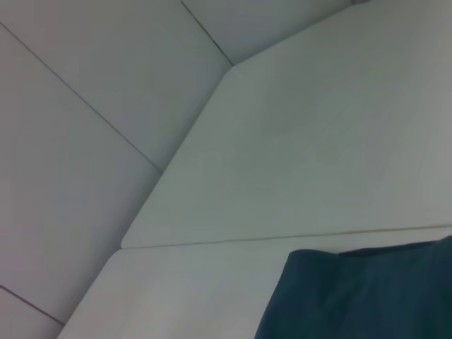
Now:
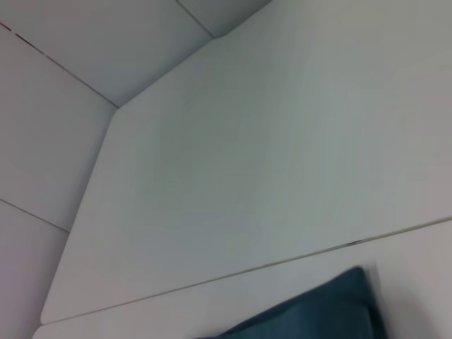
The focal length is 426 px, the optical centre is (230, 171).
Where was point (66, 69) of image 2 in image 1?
[194, 16]
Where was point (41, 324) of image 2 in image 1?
[120, 248]
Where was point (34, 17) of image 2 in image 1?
out of view
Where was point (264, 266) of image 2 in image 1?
[375, 233]
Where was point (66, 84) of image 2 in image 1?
[191, 31]
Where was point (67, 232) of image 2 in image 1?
[161, 172]
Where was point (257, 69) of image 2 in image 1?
[401, 35]
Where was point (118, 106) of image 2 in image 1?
[233, 64]
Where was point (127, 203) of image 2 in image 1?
[226, 152]
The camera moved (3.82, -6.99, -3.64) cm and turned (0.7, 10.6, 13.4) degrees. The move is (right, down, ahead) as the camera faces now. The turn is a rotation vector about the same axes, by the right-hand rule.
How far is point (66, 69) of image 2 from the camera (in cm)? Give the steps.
Same point in image 1: (194, 16)
Lens distortion: small
Corrected for the turn = (194, 16) rotated by (-0.7, -10.6, -13.4) degrees = (77, 38)
Disparity in y = 38 - 69 = -31 px
Pixels from centre = 38 - 171 = -133 px
Depth = (focal length × move down - pixels from centre × move ahead) / disparity = (426 × (-6.99) - (-133) × (-3.64)) / (-31) = (-2977.74 - 484.12) / (-31) = -3461.86 / (-31) = 111.7 cm
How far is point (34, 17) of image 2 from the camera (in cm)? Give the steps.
Same point in image 1: out of view, so can't triangulate
Depth ≈ 99.5 cm
